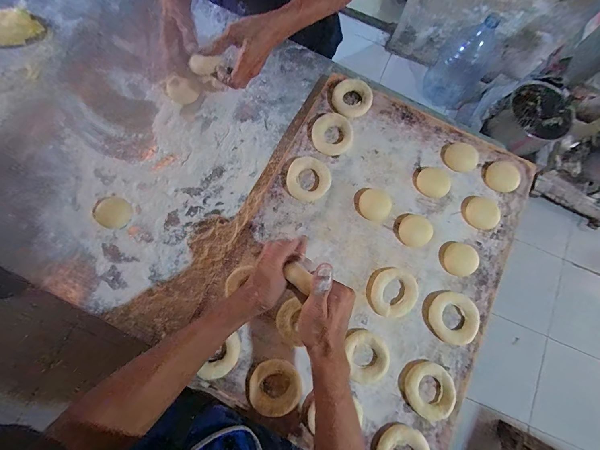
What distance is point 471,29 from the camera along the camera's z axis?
58.64 inches

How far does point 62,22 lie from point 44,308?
0.56 meters

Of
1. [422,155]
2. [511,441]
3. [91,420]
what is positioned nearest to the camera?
[91,420]

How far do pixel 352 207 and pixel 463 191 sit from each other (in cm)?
20.8

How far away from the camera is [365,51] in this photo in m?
1.71

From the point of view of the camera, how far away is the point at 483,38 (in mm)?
1400

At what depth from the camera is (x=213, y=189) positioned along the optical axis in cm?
54.7

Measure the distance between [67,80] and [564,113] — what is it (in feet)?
5.87

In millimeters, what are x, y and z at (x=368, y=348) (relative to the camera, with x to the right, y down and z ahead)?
(107, 192, 463)

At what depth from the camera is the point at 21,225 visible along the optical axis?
524 millimetres

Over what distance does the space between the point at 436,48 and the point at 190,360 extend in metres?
1.88

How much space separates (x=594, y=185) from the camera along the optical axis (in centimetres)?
153.6

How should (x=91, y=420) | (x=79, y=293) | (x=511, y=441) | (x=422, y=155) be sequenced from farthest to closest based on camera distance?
(x=511, y=441), (x=422, y=155), (x=79, y=293), (x=91, y=420)

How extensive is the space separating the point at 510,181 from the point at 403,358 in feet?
1.22

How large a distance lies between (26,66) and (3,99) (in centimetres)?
7.7

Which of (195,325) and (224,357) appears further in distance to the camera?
(224,357)

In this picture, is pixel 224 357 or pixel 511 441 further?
pixel 511 441

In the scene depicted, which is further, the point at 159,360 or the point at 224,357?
the point at 224,357

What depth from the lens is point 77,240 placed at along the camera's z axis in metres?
0.51

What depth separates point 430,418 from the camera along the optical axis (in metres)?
0.44

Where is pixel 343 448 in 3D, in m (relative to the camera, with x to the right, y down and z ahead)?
(0.046, 0.238, 0.319)

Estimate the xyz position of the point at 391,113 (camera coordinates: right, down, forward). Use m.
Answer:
(0.175, -0.215, 0.577)

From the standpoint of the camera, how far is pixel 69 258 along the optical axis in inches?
19.65
